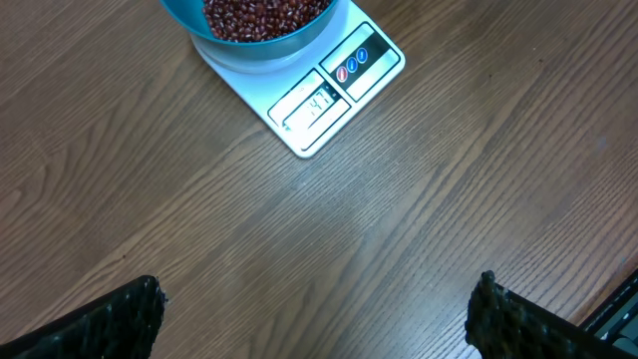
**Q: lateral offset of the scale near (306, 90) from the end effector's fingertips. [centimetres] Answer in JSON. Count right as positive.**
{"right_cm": -1.4}

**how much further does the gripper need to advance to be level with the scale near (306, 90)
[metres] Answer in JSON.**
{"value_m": 0.264}

